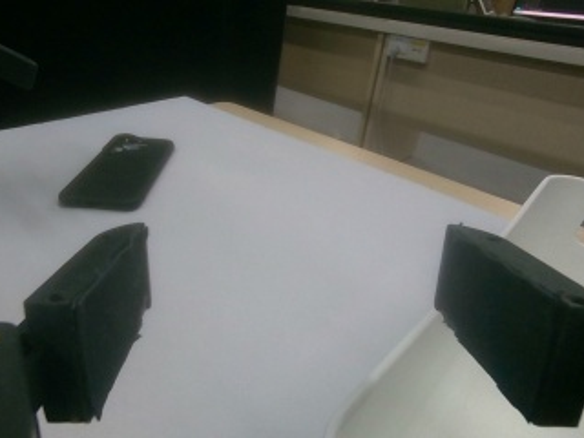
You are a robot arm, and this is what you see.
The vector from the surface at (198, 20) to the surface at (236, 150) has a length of 1252 mm.
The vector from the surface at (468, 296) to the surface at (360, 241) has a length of 264 mm.
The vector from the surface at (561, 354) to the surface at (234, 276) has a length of 242 mm.
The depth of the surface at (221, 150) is 494 mm.
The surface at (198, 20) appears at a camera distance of 1507 mm.
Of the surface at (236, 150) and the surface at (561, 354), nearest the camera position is the surface at (561, 354).
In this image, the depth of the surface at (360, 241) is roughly 356 mm.
